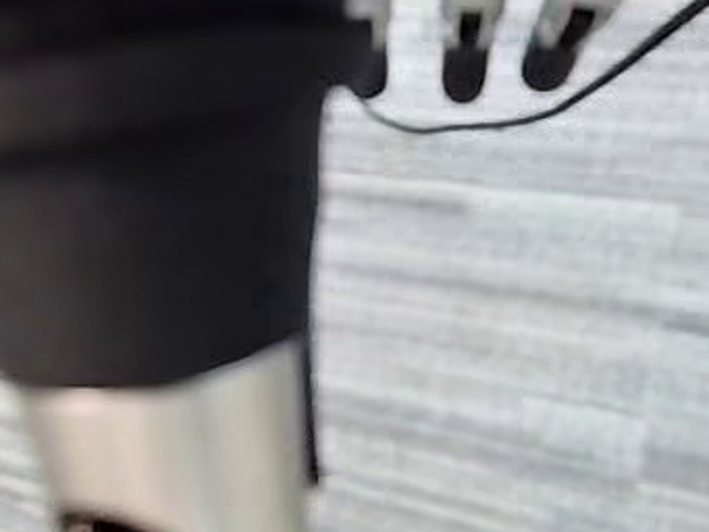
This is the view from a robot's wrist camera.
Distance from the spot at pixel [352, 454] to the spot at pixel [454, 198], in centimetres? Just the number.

25.9

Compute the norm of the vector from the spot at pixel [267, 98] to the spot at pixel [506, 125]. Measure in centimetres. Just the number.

54.0

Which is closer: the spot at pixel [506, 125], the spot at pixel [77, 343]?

spot at pixel [77, 343]

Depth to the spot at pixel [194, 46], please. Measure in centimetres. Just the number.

8.5

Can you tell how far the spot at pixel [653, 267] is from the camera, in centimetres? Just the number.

52.6

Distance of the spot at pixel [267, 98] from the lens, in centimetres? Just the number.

6.8

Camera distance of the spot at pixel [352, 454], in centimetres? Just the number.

60.3

